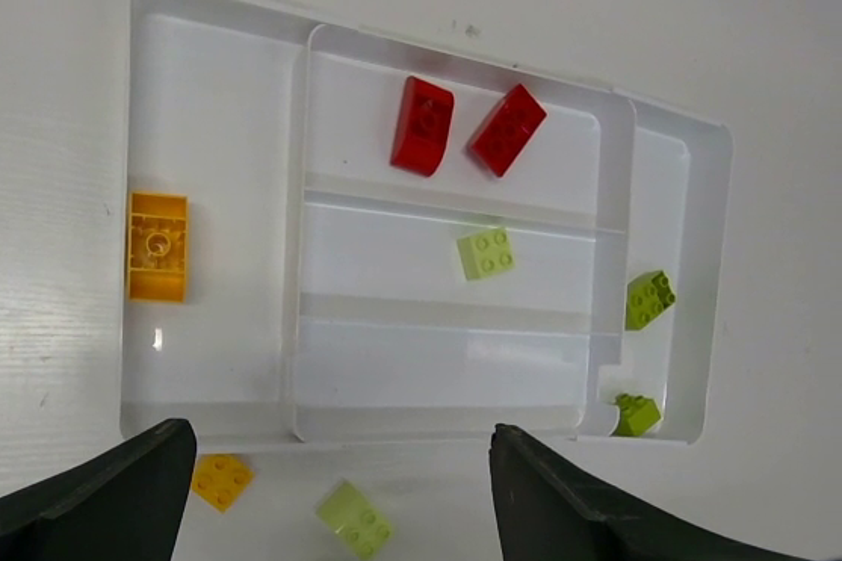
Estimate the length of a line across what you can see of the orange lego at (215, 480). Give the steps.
Physical span ≈ 3.2 cm
Edges: (202, 498), (235, 456)
Span in pixels = √((235 - 202)² + (498 - 456)²) = 53 px
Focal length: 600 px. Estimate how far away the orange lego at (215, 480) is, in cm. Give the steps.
Distance from the camera = focal length × physical span / span in pixels = 600 × 3.2 / 53 = 36.2 cm
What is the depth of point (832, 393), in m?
0.617
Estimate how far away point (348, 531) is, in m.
0.408
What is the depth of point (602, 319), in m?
0.481
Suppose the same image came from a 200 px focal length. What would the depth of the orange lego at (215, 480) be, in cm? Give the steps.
Distance from the camera = focal length × physical span / span in pixels = 200 × 3.2 / 53 = 12.1 cm
